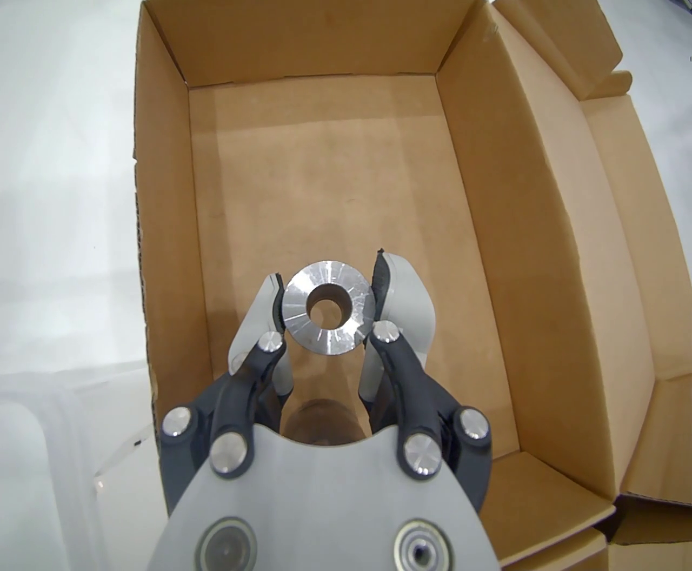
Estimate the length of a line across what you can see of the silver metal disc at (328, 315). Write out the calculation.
Real size ~ 4.0 cm
Edges: (328, 260), (328, 354)
Size in the image = 354 - 260 = 94 px
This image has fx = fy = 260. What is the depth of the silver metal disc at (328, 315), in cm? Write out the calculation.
Distance from the camera = focal length * real size / size in the image = 260 * 4.0 / 94 = 11.1 cm
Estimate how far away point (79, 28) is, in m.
0.189
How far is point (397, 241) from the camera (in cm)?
18.7
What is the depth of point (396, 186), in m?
0.193
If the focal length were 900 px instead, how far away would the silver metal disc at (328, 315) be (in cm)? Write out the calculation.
Distance from the camera = focal length * real size / size in the image = 900 * 4.0 / 94 = 38.3 cm
